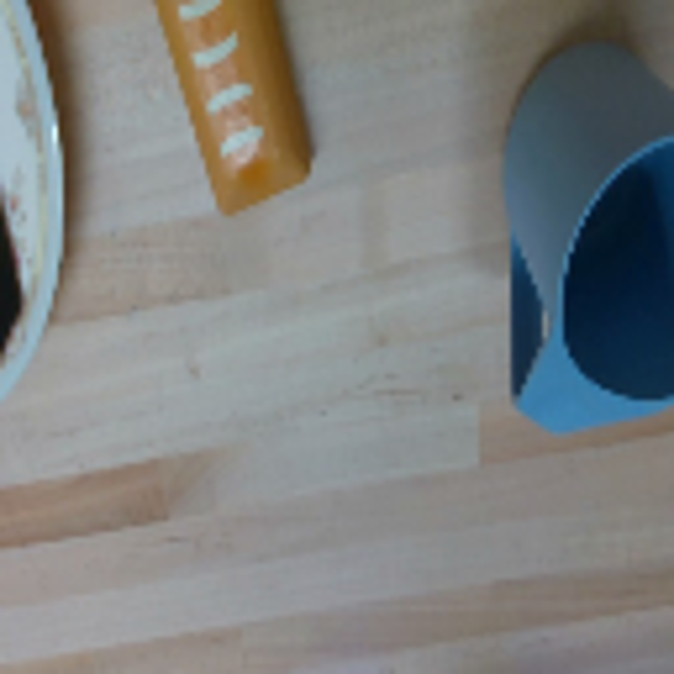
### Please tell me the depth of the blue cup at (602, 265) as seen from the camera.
approximately 11.8 in

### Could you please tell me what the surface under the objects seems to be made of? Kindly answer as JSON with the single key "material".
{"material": "wood"}

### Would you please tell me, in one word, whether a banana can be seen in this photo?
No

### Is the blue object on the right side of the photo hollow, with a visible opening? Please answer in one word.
Yes

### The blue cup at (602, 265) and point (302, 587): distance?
approximately 8.7 in

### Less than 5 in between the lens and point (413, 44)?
no

